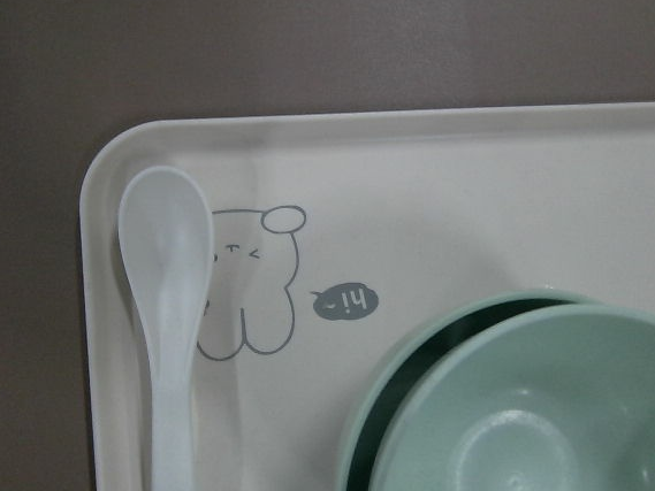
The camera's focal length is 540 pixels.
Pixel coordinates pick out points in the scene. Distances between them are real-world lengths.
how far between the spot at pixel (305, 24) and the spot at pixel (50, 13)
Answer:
Looks like 0.109 metres.
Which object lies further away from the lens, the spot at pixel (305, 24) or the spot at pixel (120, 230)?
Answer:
My answer is the spot at pixel (305, 24).
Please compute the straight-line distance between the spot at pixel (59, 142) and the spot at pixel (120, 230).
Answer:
It's about 0.051 metres.
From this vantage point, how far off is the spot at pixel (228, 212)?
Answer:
Around 0.230 metres.
